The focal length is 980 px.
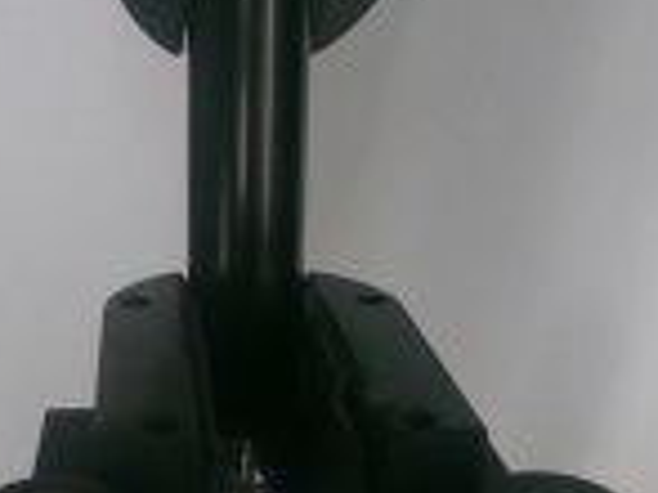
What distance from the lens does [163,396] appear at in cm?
7.9

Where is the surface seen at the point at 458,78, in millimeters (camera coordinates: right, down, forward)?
(26, -36, 217)

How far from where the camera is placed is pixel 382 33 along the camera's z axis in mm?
210

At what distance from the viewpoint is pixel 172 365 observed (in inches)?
3.29

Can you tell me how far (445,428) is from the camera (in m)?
0.075

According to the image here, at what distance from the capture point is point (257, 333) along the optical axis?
0.299 ft

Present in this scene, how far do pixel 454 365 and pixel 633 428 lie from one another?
51 mm

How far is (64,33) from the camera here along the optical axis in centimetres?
19.4

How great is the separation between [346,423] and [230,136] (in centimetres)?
2.7

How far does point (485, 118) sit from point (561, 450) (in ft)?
0.289

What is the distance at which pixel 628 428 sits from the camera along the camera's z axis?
0.256 metres

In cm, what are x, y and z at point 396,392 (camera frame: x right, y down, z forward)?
(0.5, 1.2, 8.0)

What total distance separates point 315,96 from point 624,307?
0.092m

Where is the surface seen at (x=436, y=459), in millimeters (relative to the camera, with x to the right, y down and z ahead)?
(8, 16, 74)

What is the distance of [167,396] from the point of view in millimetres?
79

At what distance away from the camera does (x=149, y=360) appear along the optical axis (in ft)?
0.277

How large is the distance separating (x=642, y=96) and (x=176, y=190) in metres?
0.104

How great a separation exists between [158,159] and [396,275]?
0.061m
